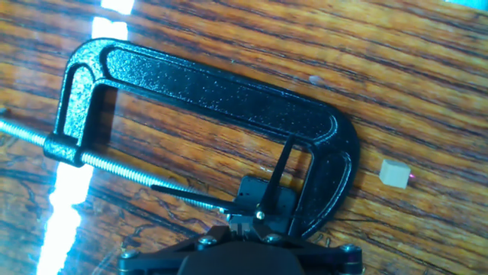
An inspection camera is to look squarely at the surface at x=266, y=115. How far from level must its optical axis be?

87°

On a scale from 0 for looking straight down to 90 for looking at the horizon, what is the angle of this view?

14°

